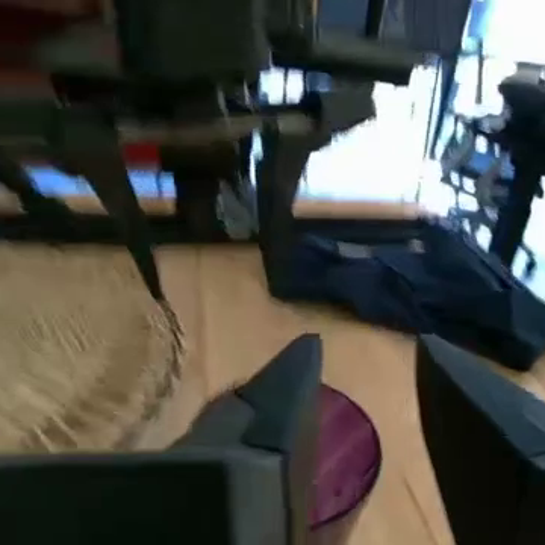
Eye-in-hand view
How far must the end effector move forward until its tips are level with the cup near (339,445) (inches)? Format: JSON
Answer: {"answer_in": 3.4}
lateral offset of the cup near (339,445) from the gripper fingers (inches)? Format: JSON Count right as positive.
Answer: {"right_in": -0.3}
